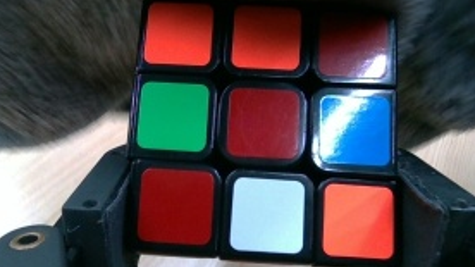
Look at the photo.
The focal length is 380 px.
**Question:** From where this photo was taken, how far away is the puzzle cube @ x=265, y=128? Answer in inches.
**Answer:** 3.3 inches

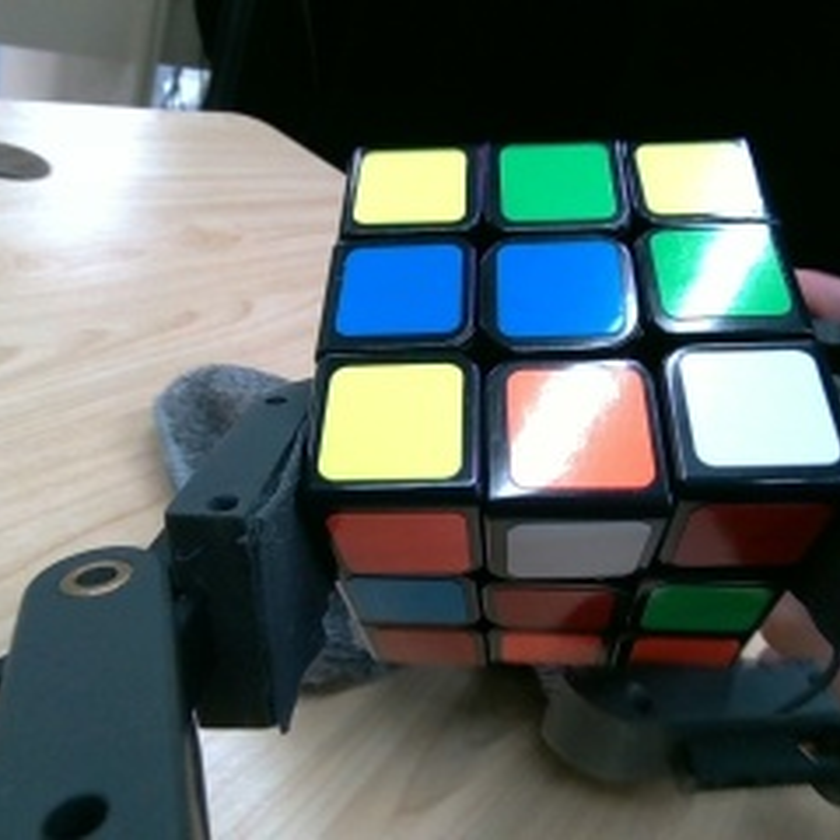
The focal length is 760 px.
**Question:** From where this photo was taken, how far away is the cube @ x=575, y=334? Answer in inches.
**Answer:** 3.5 inches

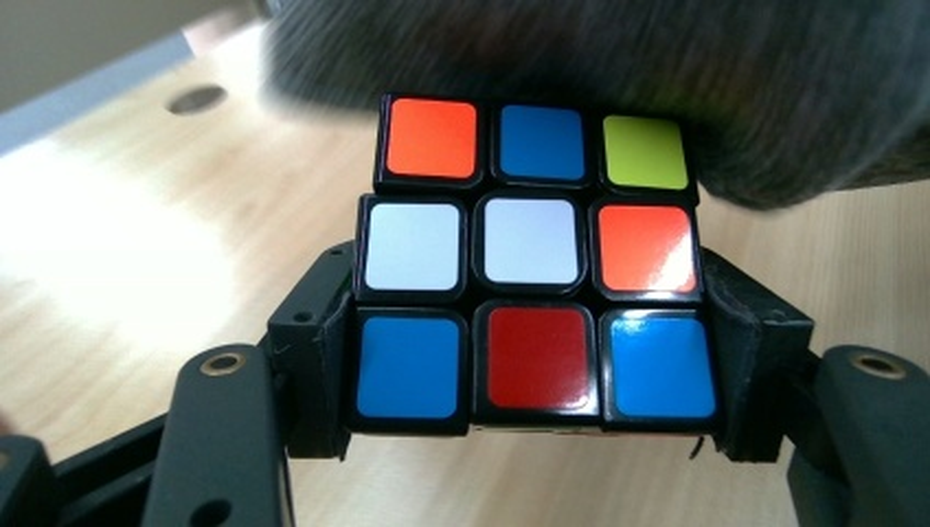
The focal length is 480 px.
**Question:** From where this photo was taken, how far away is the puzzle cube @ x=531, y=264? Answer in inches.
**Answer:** 3.3 inches

